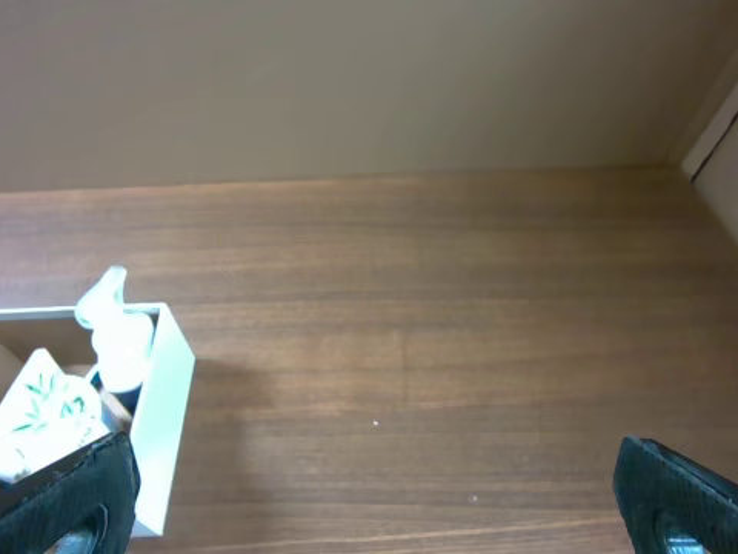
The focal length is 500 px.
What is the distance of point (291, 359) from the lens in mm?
565

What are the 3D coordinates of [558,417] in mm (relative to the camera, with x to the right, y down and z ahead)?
(200, 148, 514)

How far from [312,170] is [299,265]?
179 millimetres

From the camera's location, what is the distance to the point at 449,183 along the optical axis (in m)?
0.760

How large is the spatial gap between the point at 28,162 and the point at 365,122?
47.5cm

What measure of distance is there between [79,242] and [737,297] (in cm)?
86.8

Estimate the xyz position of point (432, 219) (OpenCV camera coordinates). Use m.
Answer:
(0.092, -0.082, 0.709)

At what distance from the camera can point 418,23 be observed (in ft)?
1.915

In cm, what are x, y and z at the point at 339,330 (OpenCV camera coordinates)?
(-3.4, 6.2, 58.9)

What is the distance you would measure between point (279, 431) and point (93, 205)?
1.506 feet

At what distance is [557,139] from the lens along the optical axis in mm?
736

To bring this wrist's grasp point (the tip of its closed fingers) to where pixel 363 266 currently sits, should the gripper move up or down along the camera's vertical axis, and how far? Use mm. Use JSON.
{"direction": "up", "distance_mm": 47}

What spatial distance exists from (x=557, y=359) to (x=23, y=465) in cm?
49.3

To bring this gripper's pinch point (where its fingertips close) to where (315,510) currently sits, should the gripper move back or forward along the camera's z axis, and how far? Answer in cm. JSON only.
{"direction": "forward", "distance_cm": 36.6}

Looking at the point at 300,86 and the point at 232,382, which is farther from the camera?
the point at 300,86

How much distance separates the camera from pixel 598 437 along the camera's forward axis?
500mm

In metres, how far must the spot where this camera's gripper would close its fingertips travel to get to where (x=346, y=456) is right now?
0.424

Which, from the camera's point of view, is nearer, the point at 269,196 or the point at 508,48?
the point at 508,48

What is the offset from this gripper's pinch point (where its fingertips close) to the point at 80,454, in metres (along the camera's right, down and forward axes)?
(-0.050, -0.006, -0.013)

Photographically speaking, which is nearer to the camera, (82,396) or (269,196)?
(82,396)

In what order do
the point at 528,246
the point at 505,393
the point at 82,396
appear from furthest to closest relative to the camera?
the point at 528,246, the point at 505,393, the point at 82,396

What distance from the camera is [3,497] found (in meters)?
0.068

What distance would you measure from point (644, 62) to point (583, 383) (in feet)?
1.423

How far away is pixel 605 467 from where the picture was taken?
0.481 m

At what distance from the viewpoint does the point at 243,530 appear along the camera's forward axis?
1.482 ft

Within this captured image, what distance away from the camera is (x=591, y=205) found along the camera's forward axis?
0.728 metres

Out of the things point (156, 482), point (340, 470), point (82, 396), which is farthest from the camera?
point (340, 470)
